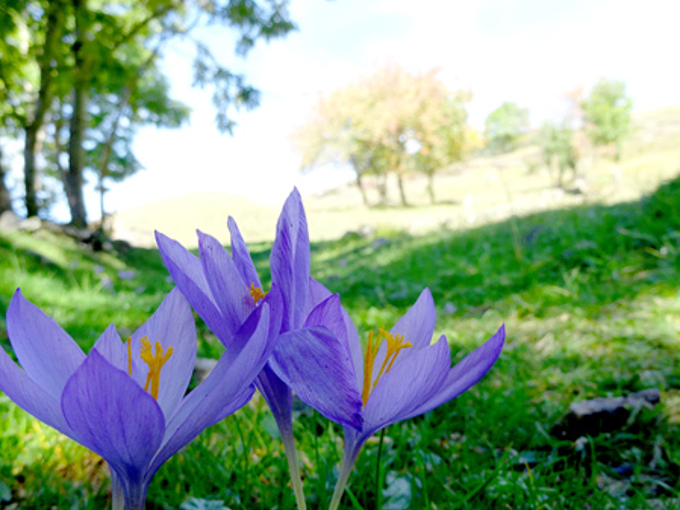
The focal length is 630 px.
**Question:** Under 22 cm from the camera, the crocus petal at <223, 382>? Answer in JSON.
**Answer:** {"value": true}

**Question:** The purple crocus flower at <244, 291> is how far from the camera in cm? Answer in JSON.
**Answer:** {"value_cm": 16.0}

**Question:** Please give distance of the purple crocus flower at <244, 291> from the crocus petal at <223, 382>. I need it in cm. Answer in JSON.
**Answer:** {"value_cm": 2.8}

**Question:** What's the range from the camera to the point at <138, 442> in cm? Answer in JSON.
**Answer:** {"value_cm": 14.8}

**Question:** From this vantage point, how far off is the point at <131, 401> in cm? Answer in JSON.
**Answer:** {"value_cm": 14.2}

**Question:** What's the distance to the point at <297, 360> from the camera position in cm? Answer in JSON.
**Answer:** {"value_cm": 15.4}

